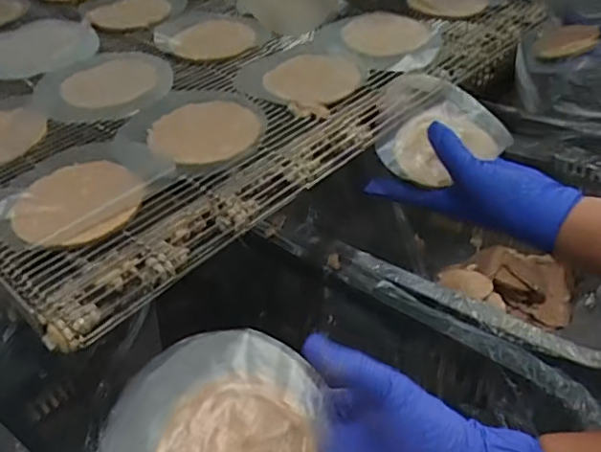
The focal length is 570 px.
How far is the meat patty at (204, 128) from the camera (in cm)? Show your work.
Edge pixels: (146, 140), (262, 126)
Physical span ~ 9.2 cm
Span in pixels = sqrt((262 - 146)**2 + (140 - 126)**2) = 117 px
Distance = focal length * physical span / span in pixels = 570 * 9.2 / 117 = 44.8 cm
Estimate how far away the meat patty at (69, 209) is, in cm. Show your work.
Edge pixels: (11, 215), (144, 193)
Physical span ~ 9.3 cm
Span in pixels = sqrt((144 - 11)**2 + (215 - 193)**2) = 135 px
Distance = focal length * physical span / span in pixels = 570 * 9.3 / 135 = 39.3 cm
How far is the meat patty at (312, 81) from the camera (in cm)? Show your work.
Edge pixels: (263, 76), (362, 80)
Physical span ~ 9.0 cm
Span in pixels = sqrt((362 - 263)**2 + (80 - 76)**2) = 99 px
Distance = focal length * physical span / span in pixels = 570 * 9.0 / 99 = 51.8 cm
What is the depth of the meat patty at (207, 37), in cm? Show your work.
Edge pixels: (169, 45), (256, 33)
Physical span ~ 8.9 cm
Span in pixels = sqrt((256 - 169)**2 + (45 - 33)**2) = 88 px
Distance = focal length * physical span / span in pixels = 570 * 8.9 / 88 = 57.6 cm
